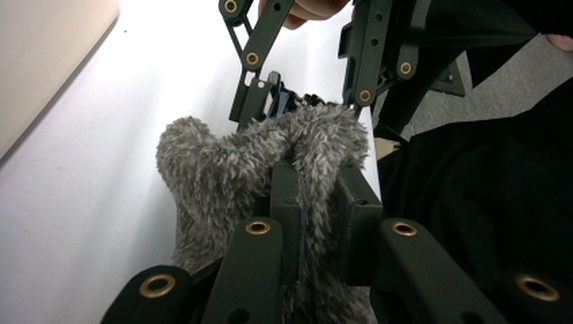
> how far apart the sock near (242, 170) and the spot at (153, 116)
Around 21.3 centimeters.
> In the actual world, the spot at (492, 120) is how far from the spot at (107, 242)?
Around 50.7 centimeters.
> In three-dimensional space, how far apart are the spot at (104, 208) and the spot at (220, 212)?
Around 17.8 centimeters.
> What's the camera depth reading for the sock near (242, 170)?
Around 9.6 centimeters.
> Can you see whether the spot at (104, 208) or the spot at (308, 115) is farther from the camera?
The spot at (104, 208).
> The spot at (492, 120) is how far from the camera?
Around 43.5 centimeters.
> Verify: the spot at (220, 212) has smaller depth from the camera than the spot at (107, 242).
Yes.
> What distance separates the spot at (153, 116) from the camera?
Around 27.3 centimeters.
